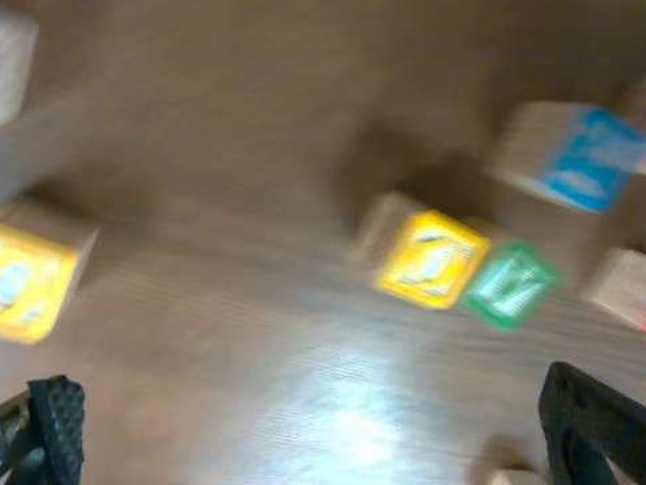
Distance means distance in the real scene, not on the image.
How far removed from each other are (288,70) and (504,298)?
4.59 inches

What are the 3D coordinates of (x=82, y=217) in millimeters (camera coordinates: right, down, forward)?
(-86, -9, 151)

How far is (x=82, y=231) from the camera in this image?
0.477 feet

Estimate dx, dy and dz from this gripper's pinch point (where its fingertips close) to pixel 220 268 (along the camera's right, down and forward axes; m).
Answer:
(-0.034, -0.024, 0.076)

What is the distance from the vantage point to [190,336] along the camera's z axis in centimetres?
17.8

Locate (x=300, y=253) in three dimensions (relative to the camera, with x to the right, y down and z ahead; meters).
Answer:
(-0.009, 0.005, 0.177)

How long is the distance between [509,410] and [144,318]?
0.193m

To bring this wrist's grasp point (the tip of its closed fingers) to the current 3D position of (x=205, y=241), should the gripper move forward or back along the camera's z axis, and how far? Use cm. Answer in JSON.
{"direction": "forward", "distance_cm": 7.1}

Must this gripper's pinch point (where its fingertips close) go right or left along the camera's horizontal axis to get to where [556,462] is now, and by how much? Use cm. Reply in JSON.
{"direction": "right", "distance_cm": 5.1}

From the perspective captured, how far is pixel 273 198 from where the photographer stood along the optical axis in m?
0.167

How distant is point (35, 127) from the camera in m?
0.138

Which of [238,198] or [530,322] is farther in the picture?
[530,322]

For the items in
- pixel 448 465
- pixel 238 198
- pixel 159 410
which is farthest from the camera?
pixel 448 465

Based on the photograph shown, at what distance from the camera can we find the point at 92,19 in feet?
0.434

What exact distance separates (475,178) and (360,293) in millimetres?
68

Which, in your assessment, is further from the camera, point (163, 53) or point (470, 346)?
point (470, 346)

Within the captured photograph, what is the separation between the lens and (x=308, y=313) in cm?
18.8

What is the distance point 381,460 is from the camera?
0.752 ft

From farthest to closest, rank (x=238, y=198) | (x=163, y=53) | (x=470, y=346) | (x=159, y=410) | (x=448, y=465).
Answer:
(x=448, y=465) → (x=470, y=346) → (x=159, y=410) → (x=238, y=198) → (x=163, y=53)

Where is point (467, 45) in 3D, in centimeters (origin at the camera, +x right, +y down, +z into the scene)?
(5.3, -7.3, 16.5)

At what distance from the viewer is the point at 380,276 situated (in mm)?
159

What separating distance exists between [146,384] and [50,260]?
79mm

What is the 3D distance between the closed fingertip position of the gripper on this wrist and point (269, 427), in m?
0.123

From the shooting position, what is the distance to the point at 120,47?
0.137m

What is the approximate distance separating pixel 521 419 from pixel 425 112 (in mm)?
178

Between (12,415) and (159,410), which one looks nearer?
(12,415)

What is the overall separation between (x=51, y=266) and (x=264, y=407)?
0.115 metres
